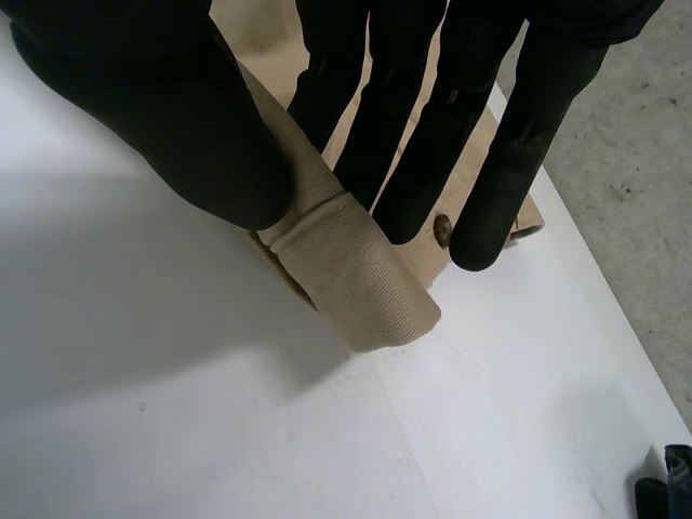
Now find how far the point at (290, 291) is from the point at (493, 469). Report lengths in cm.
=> 14.6 centimetres
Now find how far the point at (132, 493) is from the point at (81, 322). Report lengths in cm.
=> 4.8 centimetres
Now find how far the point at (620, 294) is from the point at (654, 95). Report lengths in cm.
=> 27.1 centimetres
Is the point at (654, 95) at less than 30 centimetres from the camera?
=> Nope
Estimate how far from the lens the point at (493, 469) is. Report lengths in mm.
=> 220 millimetres
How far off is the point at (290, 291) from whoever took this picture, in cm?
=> 17.8 centimetres
